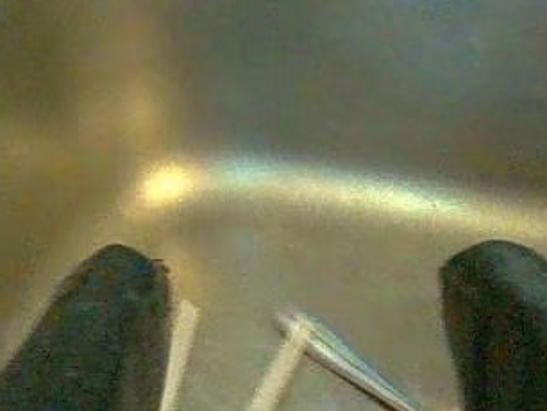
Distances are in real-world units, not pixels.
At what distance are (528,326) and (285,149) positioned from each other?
0.269 metres

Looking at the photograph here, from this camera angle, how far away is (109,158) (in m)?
0.324

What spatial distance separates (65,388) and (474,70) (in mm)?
258

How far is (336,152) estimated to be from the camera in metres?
0.338

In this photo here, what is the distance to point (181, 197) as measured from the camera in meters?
0.340

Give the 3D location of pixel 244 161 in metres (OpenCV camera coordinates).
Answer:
(-0.014, -0.021, 0.344)

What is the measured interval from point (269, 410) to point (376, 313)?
0.065 m

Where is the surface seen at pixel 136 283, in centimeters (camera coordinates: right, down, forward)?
(-1.6, 0.9, 8.6)

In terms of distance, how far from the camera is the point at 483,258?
0.093 meters

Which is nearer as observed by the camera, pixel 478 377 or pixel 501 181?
pixel 478 377

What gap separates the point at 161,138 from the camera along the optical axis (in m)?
0.333

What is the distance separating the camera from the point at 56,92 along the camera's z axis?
292mm

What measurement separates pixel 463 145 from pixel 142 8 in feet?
0.493

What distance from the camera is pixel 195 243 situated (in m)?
0.334

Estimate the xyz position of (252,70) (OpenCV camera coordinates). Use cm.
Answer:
(-0.9, -6.0, 32.1)

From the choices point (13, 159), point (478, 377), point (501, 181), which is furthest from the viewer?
point (501, 181)

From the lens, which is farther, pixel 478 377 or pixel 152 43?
pixel 152 43

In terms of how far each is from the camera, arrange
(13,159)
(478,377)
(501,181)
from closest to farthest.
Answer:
(478,377) → (13,159) → (501,181)

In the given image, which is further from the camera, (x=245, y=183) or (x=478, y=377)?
(x=245, y=183)

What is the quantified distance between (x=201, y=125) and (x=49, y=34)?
8.3 centimetres

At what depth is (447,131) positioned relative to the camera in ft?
1.033

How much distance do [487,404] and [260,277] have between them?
9.52 inches

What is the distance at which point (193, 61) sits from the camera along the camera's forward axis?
317 mm
